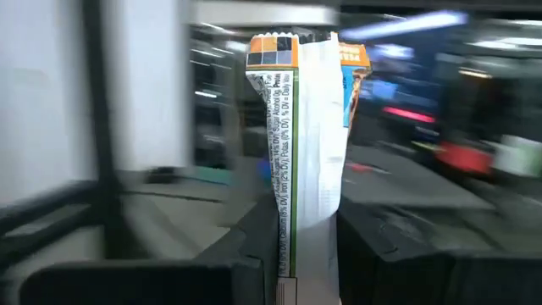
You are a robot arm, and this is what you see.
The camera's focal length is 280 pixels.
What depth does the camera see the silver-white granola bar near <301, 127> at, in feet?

That's 0.3 ft.

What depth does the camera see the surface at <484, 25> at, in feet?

That's 7.8 ft.

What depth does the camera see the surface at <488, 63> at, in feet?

That's 8.1 ft.

